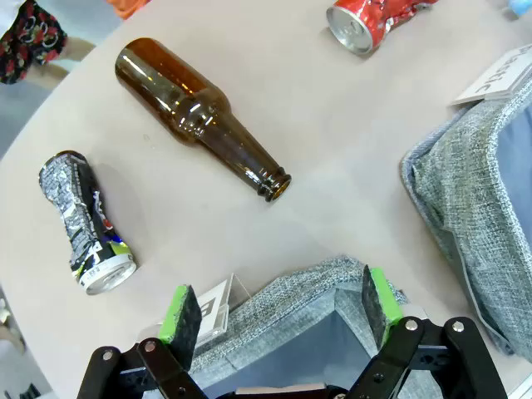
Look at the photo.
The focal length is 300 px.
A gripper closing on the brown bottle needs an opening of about 5 cm.
